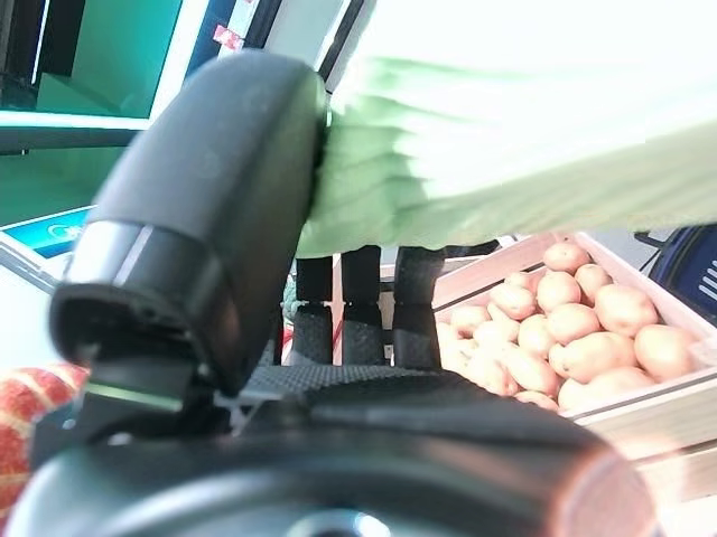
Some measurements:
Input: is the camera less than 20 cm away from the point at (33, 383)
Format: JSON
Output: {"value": false}
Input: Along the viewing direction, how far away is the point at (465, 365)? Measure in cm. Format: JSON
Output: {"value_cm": 58}
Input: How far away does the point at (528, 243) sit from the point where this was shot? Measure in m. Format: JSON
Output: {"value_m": 0.68}
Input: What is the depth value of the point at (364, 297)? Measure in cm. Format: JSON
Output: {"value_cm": 14}
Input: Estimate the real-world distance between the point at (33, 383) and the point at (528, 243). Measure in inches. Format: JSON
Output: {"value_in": 31}
